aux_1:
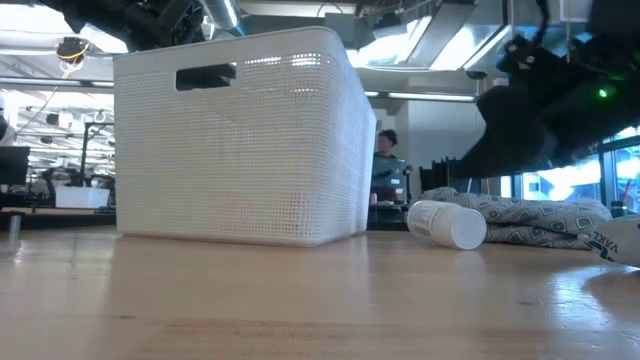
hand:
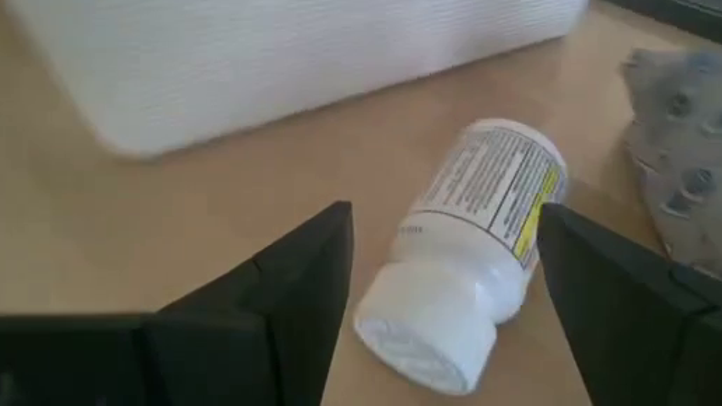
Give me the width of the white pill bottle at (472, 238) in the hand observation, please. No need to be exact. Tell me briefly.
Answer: I'd put it at 4 centimeters.
